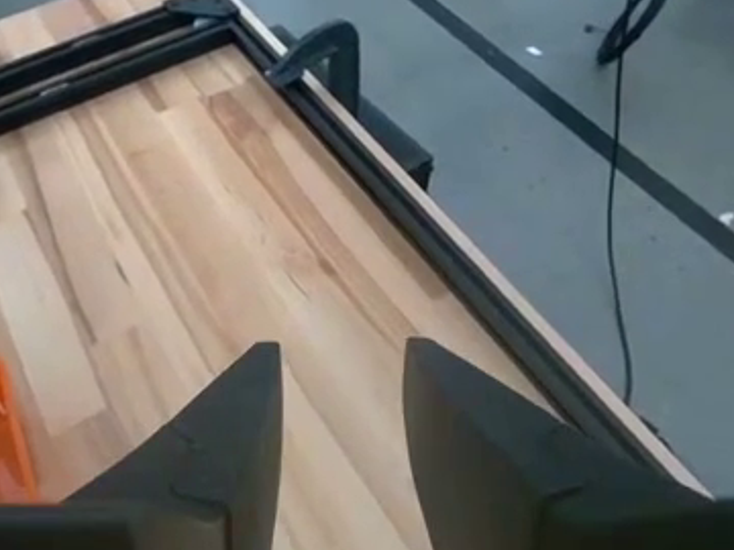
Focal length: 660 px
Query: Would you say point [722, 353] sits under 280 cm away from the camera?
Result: yes
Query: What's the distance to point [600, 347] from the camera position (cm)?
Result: 144.5
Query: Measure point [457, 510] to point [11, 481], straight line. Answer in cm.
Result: 40.4
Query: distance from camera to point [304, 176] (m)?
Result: 0.558
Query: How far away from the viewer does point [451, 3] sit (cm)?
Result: 214.8
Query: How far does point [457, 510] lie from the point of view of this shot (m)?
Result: 0.084
